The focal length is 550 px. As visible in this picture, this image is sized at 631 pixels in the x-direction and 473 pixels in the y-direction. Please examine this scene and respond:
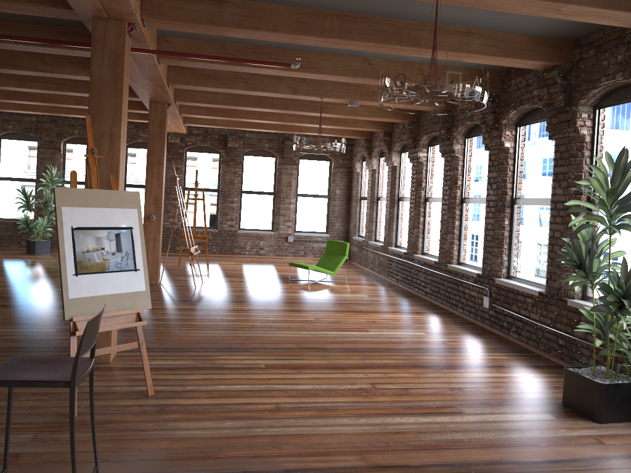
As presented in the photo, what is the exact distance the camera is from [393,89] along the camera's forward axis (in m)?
3.79

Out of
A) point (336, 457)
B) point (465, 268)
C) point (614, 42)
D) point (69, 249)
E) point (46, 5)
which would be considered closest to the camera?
point (336, 457)

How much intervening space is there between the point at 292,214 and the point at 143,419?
10921mm

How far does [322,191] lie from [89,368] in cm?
1238

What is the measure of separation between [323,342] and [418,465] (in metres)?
2.81

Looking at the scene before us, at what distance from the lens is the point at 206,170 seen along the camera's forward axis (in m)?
14.3

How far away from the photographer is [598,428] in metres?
4.02

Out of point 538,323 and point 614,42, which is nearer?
point 614,42

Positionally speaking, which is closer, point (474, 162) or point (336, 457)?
point (336, 457)

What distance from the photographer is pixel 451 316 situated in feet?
26.0

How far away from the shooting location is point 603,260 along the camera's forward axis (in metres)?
4.58

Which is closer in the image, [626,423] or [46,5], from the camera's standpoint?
[626,423]

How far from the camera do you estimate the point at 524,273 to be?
6.75 meters

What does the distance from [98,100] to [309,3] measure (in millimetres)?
2097

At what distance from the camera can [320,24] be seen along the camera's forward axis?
5.20 meters

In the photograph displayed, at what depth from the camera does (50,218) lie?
42.2ft

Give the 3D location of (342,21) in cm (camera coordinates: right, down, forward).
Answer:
(26, -182, 524)

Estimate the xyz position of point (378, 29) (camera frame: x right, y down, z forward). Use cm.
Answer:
(61, -177, 531)

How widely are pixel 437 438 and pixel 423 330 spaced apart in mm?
3261

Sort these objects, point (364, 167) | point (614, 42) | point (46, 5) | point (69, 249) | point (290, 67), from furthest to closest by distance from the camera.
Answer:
1. point (364, 167)
2. point (290, 67)
3. point (614, 42)
4. point (46, 5)
5. point (69, 249)

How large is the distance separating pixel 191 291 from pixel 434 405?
5.42m

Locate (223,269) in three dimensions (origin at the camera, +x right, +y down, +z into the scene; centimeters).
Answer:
(-196, 124, 1168)

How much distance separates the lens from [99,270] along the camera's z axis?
13.3 feet
